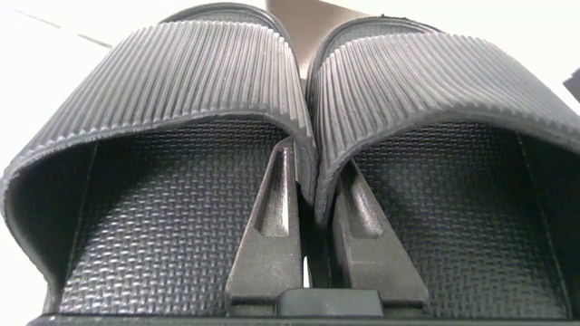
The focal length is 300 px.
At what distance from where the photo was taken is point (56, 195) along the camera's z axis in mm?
125

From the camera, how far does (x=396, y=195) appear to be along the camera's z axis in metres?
0.166

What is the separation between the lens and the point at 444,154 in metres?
0.176

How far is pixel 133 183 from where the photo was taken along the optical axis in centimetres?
16.4

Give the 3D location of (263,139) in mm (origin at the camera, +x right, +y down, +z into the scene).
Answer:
(-15, -15, 181)

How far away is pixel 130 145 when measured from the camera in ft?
0.568

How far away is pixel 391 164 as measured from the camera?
0.567ft

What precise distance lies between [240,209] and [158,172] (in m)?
0.053

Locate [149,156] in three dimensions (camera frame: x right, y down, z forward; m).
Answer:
(-0.082, -0.004, 0.173)

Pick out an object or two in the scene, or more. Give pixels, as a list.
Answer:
- black slippers (181, 81)

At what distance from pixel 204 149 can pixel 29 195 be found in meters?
0.082

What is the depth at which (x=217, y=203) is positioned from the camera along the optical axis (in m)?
0.161

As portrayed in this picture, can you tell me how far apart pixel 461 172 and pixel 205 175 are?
0.490ft

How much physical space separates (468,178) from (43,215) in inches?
8.54

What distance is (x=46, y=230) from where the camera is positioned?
0.409ft
